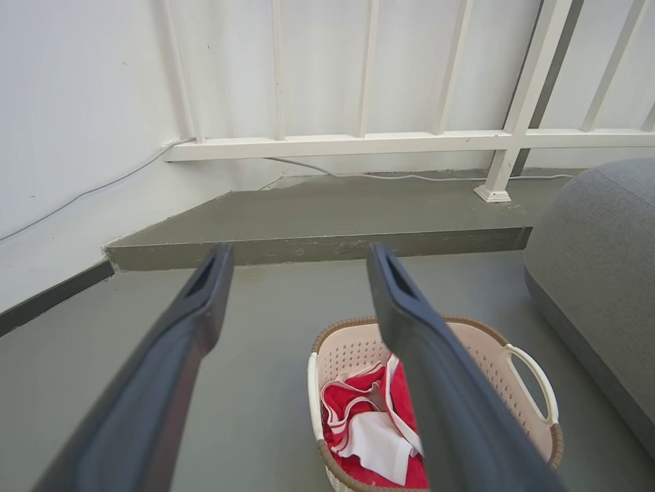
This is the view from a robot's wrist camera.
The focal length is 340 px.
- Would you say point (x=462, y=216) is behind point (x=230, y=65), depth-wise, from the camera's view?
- Yep
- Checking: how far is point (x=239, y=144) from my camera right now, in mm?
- 770 mm
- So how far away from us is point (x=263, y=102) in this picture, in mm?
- 853 mm
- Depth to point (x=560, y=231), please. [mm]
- 610 mm
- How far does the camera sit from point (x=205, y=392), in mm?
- 558 mm
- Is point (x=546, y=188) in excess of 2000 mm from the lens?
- Nope
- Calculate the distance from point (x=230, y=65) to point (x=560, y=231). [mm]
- 790 mm
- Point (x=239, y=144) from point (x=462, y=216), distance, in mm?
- 605 mm
